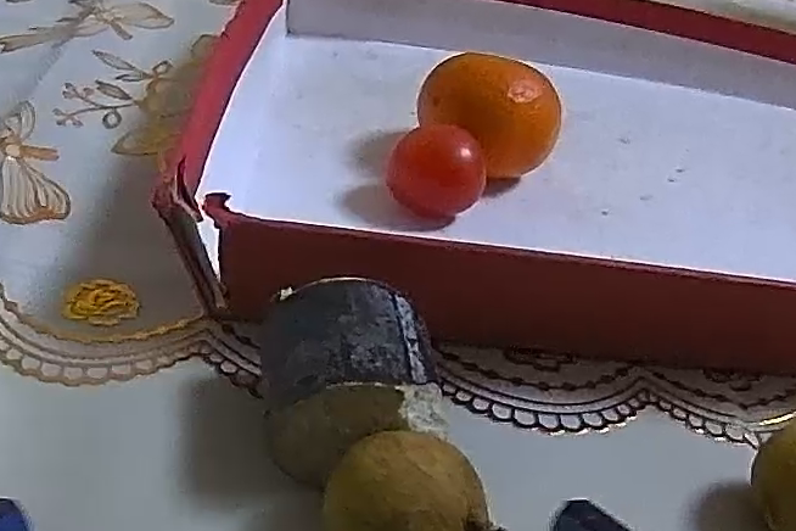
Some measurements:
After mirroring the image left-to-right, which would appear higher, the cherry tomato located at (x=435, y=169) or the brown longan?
The cherry tomato.
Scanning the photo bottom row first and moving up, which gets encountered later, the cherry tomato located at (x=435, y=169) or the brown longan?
The cherry tomato.
